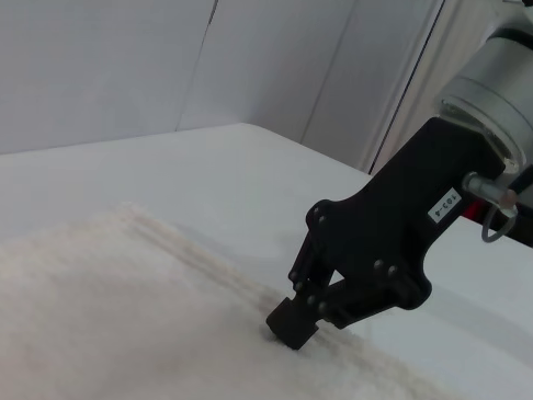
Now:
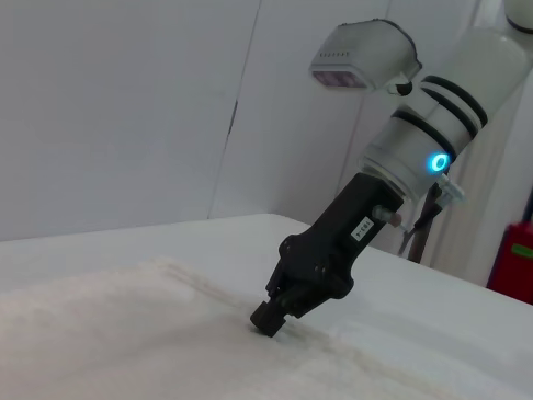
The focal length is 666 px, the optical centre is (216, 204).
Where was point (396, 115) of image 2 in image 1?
[504, 35]
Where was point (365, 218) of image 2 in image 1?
[451, 190]
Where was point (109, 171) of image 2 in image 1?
[55, 72]
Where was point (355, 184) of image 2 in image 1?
[435, 136]
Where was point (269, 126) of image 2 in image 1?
[256, 18]
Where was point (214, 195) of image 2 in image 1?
[186, 104]
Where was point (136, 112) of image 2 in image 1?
out of view
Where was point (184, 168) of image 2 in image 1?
[153, 69]
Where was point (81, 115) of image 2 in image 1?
out of view
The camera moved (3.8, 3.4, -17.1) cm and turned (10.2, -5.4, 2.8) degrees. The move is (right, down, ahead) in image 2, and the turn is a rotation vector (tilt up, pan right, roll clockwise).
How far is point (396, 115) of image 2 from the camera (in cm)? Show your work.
Match in image 1: (504, 35)
Lens distortion: small
With the camera's turn undone = (504, 35) rotated by (-10.2, 5.4, -2.8) degrees = (565, 137)
Disparity in x = 565 - 396 = 169 px
Pixels from centre = 565 - 216 = 349 px
Depth = (focal length · move right - pixels from centre · move ahead) / disparity = (666 · 3.8 - 349 · (-17.1)) / 169 = (2530.8 - (-5967.9)) / 169 = 8498.7 / 169 = 50.3 cm
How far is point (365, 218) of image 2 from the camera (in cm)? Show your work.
Match in image 1: (451, 190)
Lens distortion: small
With the camera's turn undone = (451, 190) rotated by (-10.2, 5.4, -2.8) degrees = (529, 298)
Disparity in x = 529 - 365 = 164 px
Pixels from centre = 529 - 216 = 313 px
Depth = (focal length · move right - pixels from centre · move ahead) / disparity = (666 · 3.8 - 313 · (-17.1)) / 164 = (2530.8 - (-5352.3)) / 164 = 7883.1 / 164 = 48.1 cm
